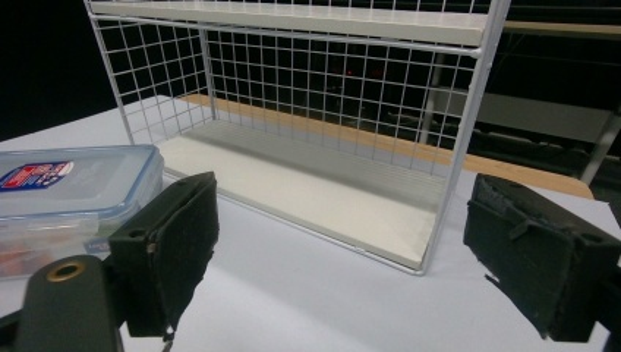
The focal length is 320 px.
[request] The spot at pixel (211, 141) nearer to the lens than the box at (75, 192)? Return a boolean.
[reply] false
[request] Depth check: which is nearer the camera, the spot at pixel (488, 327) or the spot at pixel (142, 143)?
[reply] the spot at pixel (488, 327)
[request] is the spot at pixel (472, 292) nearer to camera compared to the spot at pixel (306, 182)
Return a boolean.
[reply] true
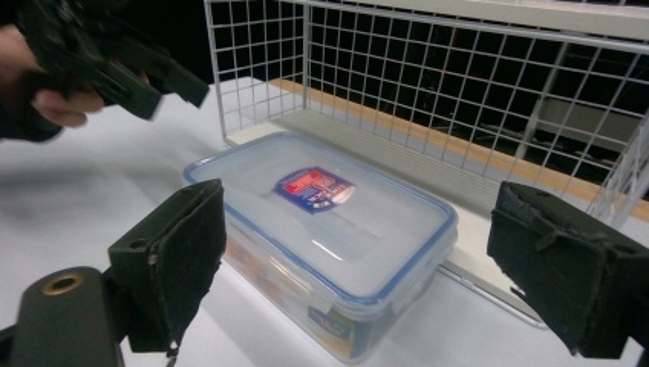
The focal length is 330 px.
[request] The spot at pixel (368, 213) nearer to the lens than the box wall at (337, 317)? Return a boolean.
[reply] false
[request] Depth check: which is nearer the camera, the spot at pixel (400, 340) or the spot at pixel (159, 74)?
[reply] the spot at pixel (400, 340)
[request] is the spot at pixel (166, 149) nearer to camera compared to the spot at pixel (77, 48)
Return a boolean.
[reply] false
